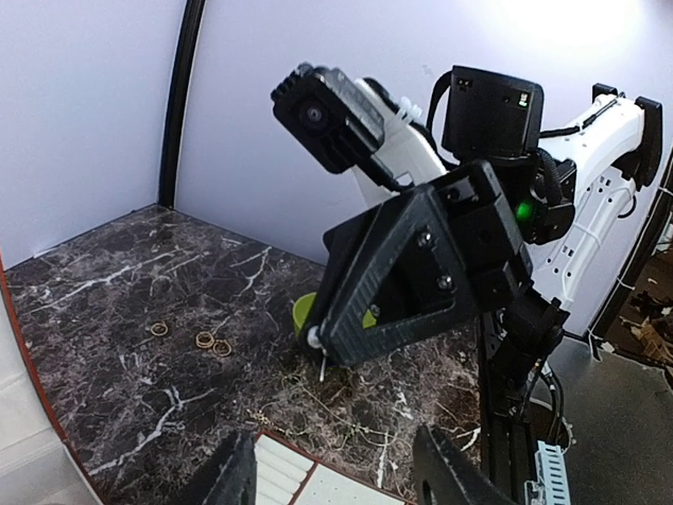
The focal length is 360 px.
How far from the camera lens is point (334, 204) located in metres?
0.706

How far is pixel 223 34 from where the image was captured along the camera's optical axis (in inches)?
25.20

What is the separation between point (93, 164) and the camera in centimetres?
56.0

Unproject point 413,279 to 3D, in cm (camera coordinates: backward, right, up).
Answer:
(-15.9, 3.4, -1.2)

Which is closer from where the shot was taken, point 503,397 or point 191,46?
point 503,397

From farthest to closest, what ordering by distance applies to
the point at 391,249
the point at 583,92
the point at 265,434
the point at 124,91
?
1. the point at 124,91
2. the point at 583,92
3. the point at 265,434
4. the point at 391,249

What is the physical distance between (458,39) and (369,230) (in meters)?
0.549

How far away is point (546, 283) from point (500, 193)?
32.7 centimetres

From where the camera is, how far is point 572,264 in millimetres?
392

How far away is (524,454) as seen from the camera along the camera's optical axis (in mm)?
360

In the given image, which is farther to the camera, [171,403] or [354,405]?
[354,405]

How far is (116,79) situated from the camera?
52.9 centimetres

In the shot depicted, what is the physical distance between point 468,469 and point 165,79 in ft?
2.696

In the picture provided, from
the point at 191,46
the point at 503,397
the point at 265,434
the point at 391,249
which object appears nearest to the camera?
the point at 391,249

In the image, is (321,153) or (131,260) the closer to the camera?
(321,153)

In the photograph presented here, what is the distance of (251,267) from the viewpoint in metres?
0.606

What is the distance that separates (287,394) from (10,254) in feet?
1.644

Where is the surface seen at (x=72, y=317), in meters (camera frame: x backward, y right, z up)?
(-0.379, -0.339, -0.084)

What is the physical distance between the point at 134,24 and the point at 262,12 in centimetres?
25.1

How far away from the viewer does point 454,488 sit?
60mm

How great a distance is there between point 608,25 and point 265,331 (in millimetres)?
759

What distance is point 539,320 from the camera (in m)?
0.409

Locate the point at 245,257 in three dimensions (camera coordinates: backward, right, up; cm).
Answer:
(-63.4, -16.1, -0.8)
